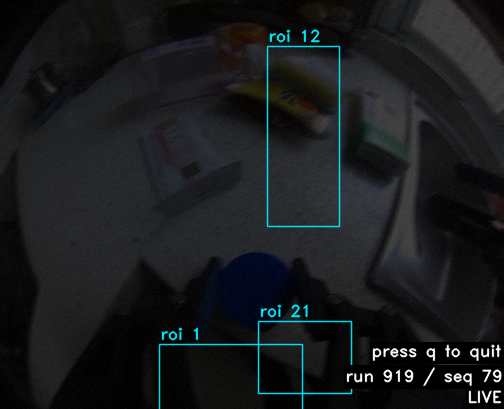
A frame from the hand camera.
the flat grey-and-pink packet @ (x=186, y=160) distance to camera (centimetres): 14.3
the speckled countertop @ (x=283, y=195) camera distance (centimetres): 13.8
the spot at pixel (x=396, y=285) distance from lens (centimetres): 11.5
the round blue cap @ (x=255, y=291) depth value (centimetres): 9.9
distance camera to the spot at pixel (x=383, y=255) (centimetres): 12.4
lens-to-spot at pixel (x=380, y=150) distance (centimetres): 13.3
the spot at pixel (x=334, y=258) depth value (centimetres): 12.5
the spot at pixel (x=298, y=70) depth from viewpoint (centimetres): 15.0
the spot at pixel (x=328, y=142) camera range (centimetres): 15.7
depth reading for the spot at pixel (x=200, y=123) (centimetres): 15.7
